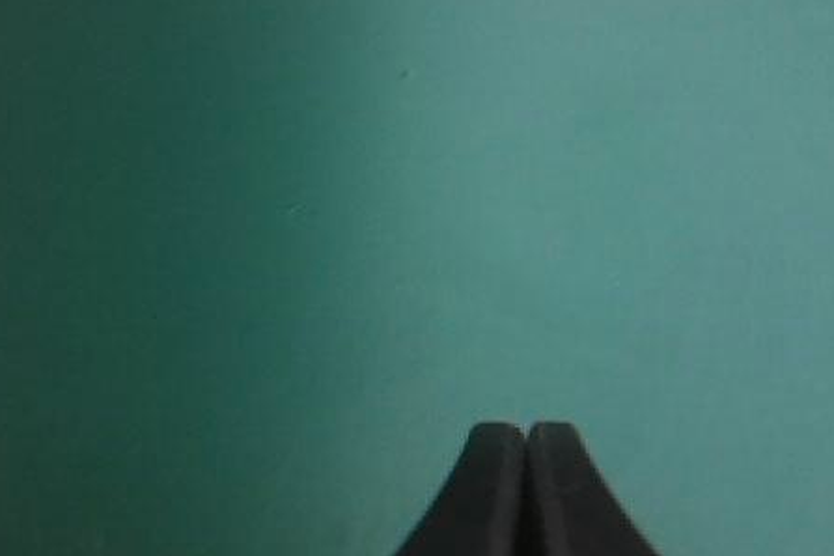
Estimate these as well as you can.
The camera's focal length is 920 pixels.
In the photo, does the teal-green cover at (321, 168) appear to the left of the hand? yep
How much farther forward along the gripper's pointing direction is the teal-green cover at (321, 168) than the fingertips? Approx. 30.2 cm.
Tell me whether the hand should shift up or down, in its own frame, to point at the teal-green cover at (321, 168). Down.
